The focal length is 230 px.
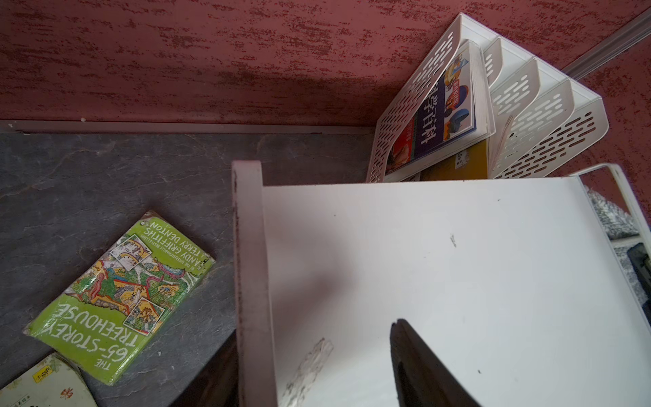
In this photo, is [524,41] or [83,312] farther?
[524,41]

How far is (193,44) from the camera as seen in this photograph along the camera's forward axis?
34.5 centimetres

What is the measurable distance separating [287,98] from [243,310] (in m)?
0.480

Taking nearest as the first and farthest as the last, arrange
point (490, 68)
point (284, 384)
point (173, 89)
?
point (284, 384) → point (490, 68) → point (173, 89)

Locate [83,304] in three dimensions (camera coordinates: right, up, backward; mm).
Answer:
(-339, -135, -322)

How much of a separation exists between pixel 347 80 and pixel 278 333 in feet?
1.551

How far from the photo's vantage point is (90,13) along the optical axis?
286 mm

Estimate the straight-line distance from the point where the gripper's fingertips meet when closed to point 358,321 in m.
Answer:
0.023

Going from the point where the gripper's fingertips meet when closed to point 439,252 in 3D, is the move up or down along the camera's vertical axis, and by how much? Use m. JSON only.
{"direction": "up", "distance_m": 0.022}

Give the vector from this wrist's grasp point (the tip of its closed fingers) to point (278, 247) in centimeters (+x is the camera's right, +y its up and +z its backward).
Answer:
(-2.2, 3.0, -1.6)

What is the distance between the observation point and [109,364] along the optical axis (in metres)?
0.314

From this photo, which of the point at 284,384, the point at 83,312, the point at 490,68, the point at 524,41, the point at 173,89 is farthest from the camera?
the point at 524,41

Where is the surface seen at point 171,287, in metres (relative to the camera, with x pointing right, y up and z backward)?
(-0.238, -0.125, -0.358)

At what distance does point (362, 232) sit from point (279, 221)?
4.5cm

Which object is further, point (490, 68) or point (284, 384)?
point (490, 68)

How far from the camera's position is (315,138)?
55.2cm

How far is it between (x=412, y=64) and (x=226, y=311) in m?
0.562

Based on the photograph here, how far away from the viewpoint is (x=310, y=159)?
53.1 centimetres

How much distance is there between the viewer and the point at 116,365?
0.316 metres

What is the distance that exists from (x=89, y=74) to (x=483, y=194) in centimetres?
55.4

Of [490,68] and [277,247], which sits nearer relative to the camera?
[277,247]

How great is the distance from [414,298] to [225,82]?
45.2 centimetres

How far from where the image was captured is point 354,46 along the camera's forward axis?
15.76 inches

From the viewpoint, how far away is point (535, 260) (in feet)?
0.521

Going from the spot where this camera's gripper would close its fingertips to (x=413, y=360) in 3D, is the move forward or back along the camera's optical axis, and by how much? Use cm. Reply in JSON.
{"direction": "back", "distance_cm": 2.4}

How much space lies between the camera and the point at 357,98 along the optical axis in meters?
0.528

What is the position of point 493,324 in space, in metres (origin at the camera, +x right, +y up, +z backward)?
(0.100, -0.067, -0.133)
